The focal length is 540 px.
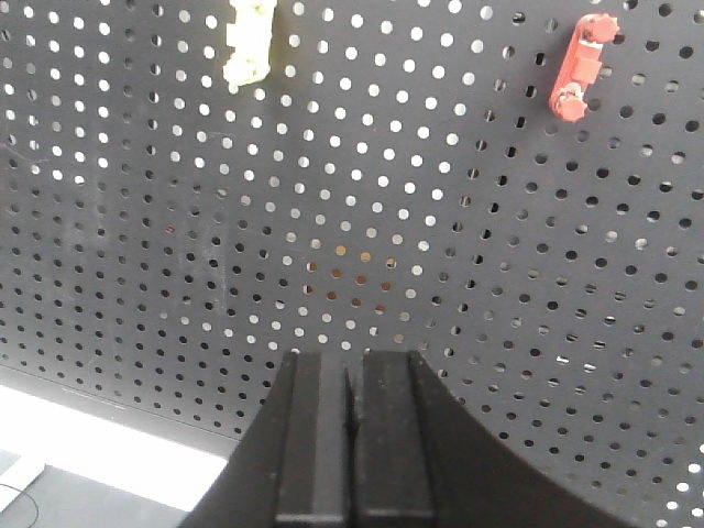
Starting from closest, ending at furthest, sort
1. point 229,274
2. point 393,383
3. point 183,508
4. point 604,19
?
point 393,383, point 604,19, point 229,274, point 183,508

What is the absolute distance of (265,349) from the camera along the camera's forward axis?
0.37 metres

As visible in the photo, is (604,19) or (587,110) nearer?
(604,19)

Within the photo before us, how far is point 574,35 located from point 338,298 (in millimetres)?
197

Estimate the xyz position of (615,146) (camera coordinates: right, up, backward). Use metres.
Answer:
(0.138, 0.052, -0.286)

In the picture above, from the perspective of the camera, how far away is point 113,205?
1.181 ft

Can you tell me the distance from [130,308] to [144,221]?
6.7 cm

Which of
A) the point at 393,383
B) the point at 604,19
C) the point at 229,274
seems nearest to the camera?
the point at 393,383

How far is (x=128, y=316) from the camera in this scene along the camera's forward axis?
388 mm

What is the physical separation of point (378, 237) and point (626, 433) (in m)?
0.20

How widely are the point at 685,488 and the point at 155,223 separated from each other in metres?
0.38

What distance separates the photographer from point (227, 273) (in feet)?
1.18

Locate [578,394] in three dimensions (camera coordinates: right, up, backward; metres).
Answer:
(0.140, -0.092, -0.339)

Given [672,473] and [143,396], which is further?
[143,396]

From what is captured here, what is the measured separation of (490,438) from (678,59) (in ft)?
0.85

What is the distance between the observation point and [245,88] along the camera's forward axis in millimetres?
315

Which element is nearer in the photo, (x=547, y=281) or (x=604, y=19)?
(x=604, y=19)

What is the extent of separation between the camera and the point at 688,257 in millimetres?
299

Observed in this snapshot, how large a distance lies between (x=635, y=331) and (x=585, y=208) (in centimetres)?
8.3

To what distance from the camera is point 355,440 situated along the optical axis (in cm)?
8.3

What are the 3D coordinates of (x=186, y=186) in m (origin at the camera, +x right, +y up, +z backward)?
(-0.104, 0.038, -0.345)

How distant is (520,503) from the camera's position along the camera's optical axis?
0.06 meters

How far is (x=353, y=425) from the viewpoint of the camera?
8.9cm
